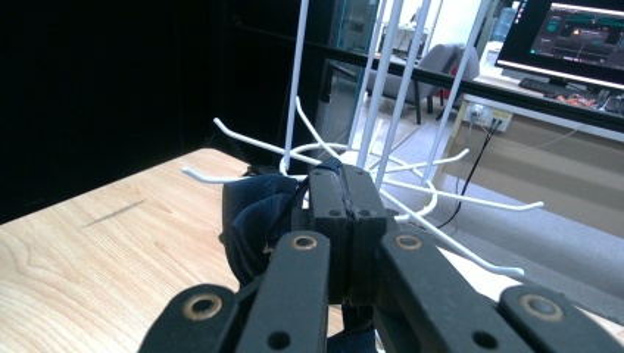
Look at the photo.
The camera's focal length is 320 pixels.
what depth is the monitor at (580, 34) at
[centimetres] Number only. 133.7
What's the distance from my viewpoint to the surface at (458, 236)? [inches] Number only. 64.9
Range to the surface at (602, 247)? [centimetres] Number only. 172.3
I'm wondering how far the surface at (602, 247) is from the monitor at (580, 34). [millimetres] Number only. 1149
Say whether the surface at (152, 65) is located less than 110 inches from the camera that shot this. yes
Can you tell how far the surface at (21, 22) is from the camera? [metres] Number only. 0.853
